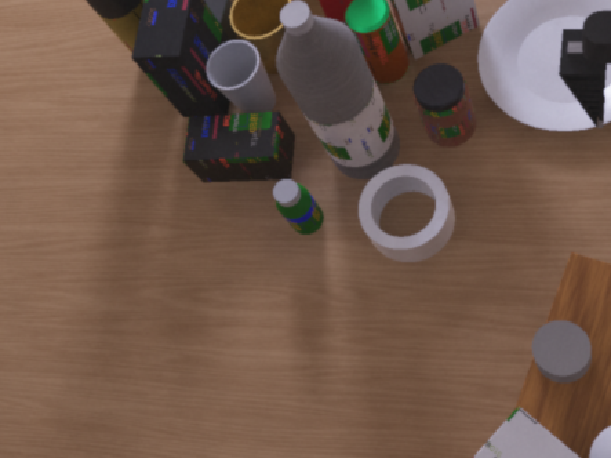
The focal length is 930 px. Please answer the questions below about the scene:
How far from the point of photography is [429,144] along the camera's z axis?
1.149m

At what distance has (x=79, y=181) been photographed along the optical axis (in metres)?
1.280

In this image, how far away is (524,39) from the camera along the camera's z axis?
1157mm

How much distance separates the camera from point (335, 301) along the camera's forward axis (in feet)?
3.651

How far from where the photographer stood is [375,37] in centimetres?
108.9

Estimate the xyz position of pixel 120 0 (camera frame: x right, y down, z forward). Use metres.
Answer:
(-0.231, -0.286, 1.139)

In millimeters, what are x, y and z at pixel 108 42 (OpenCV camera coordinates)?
(-293, -278, 1352)

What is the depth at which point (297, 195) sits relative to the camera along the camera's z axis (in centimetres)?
107.4

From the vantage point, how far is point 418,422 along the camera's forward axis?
1038 mm

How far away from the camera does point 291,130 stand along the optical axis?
119.1cm

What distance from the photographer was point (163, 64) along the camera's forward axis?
1.123 m
